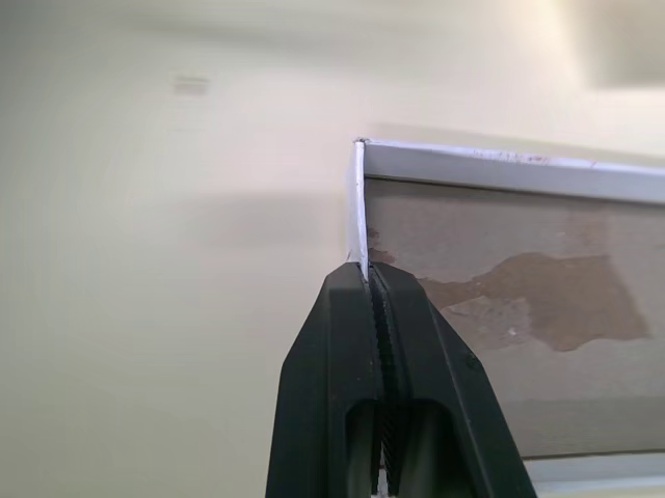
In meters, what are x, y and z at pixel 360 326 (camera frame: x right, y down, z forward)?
(0.005, 0.013, 0.069)

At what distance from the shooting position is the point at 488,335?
0.383ft

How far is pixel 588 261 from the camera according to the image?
13.1cm

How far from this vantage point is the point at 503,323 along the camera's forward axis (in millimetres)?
119

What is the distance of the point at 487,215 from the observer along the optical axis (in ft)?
0.413

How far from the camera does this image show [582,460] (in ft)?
0.371

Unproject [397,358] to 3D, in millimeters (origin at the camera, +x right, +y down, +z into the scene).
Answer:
(11, 17, 64)

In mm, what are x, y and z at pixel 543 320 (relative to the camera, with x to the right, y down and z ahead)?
(65, 22, 122)

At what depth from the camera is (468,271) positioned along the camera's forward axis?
0.394ft

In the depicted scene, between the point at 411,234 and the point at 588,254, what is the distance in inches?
2.42

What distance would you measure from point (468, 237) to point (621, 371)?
63mm

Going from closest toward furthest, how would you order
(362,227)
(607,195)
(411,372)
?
(411,372), (362,227), (607,195)

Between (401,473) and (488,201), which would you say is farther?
(488,201)

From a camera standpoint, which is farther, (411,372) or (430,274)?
(430,274)

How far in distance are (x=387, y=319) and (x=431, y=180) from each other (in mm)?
64

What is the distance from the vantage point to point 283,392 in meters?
0.061

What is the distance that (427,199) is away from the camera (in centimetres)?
12.2

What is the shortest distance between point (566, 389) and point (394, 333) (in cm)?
8.2

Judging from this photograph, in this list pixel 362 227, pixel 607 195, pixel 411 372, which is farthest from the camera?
pixel 607 195

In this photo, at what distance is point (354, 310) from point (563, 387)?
3.30 inches

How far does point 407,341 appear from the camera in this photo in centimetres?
6.5

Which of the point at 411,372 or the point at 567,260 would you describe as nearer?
the point at 411,372

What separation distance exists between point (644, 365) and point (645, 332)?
11mm
